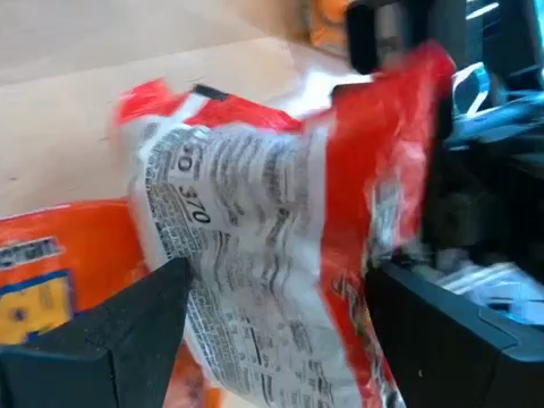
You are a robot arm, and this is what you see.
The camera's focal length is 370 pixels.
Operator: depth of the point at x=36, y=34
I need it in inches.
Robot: Looks like 6.3 in.
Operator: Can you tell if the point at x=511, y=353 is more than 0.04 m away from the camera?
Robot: Yep.
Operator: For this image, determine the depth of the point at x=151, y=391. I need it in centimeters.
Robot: Its depth is about 7.5 cm.
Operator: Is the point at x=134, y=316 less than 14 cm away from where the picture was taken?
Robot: Yep.
